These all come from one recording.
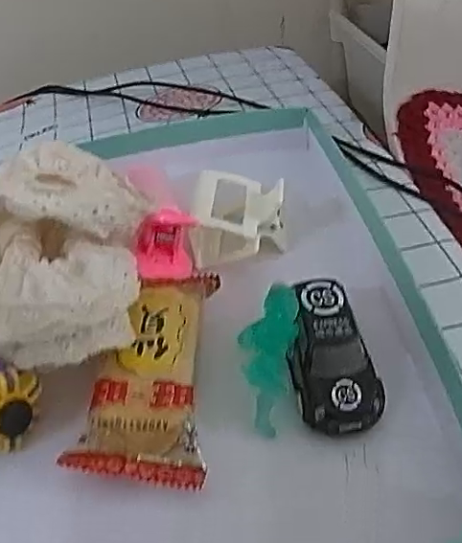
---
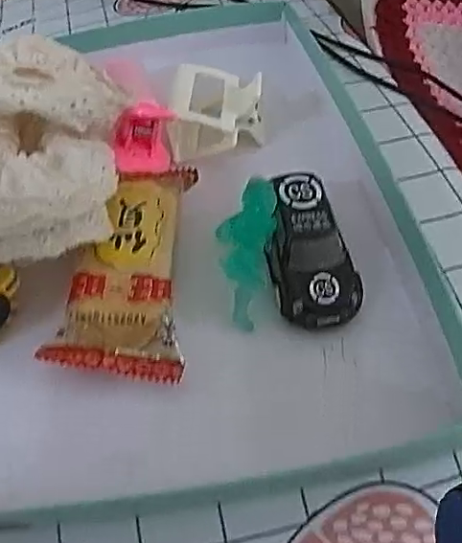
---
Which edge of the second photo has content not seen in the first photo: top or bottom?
Bottom.
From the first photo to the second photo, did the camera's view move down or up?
Down.
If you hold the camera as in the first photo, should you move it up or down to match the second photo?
Down.
